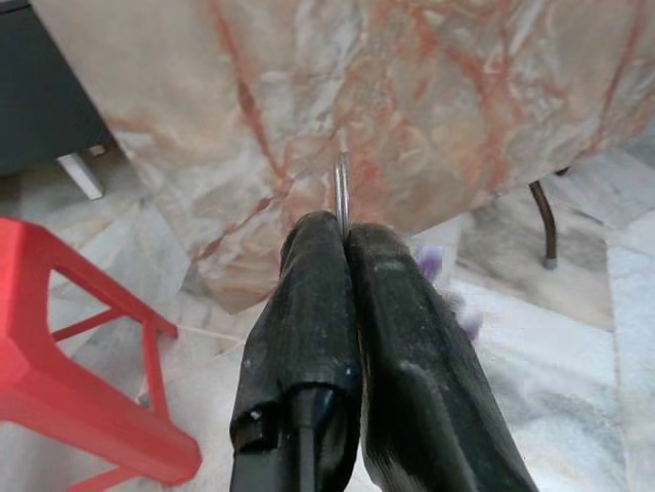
Prompt: whether point column 157, row 258 is farther from the viewer than point column 23, row 376
(1) Yes
(2) No
Response: (1) Yes

Prompt: What is the distance between the camera and point column 33, row 241?
(1) 88.7 centimeters
(2) 57.9 centimeters
Response: (2) 57.9 centimeters

Prompt: Quick one: depth of point column 61, row 16?
(1) 54.1 centimeters
(2) 33.6 centimeters
(3) 20.9 centimeters
Response: (2) 33.6 centimeters

Prompt: 76 centimeters — is point column 239, row 18 closer than that to the camera?
(1) No
(2) Yes
Response: (2) Yes

Prompt: How much farther into the scene does point column 237, row 323 lie than point column 154, row 121?
(1) 36.0 centimeters
(2) 25.2 centimeters
(3) 51.4 centimeters
(4) 73.5 centimeters
Response: (3) 51.4 centimeters

